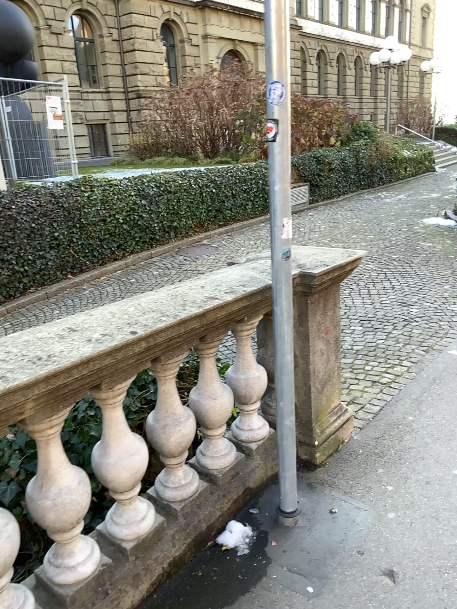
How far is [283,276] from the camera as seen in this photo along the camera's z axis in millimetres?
2012

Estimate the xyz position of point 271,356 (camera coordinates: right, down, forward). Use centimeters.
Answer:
(22, 30, 254)

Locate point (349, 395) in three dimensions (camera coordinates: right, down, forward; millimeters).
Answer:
(822, 653, 3379)

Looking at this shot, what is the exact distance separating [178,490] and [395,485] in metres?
1.09

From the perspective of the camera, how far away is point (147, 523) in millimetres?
1856

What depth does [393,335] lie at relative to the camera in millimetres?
4422

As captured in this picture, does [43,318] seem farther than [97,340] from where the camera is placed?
Yes

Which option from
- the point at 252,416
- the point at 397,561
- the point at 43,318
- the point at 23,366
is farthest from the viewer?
the point at 252,416

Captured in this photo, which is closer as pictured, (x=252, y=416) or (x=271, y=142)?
(x=271, y=142)

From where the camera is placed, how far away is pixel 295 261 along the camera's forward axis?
2410mm

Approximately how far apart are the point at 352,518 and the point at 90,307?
57.8 inches

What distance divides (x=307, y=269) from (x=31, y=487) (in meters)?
1.47

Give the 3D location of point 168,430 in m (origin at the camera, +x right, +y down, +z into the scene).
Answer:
(-0.23, 0.52, 1.96)

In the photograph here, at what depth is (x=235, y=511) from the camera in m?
2.23

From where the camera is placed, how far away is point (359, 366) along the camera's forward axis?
3.85m

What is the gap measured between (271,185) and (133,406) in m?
0.98

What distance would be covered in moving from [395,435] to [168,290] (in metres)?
1.70

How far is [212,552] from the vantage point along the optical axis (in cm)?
205

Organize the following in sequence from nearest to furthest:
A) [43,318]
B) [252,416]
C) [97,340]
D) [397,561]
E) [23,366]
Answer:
1. [23,366]
2. [97,340]
3. [43,318]
4. [397,561]
5. [252,416]

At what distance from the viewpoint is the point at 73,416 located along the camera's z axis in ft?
7.07

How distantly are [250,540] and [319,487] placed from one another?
0.50 m

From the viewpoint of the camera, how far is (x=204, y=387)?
2125mm
